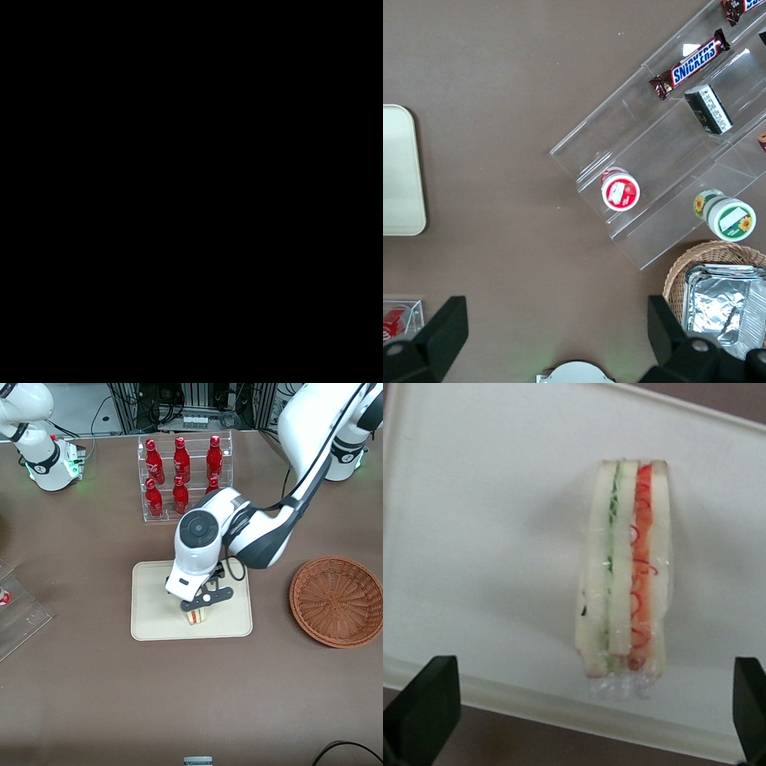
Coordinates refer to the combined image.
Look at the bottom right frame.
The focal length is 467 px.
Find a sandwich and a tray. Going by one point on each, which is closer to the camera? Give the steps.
Sandwich: pixel (626, 568), depth ≈ 28.1 cm
Tray: pixel (477, 521), depth ≈ 33.7 cm
Depths: 28.1 < 33.7
Closer: sandwich
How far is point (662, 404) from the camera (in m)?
0.324
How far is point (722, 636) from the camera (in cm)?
36.4
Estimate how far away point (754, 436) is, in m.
0.331
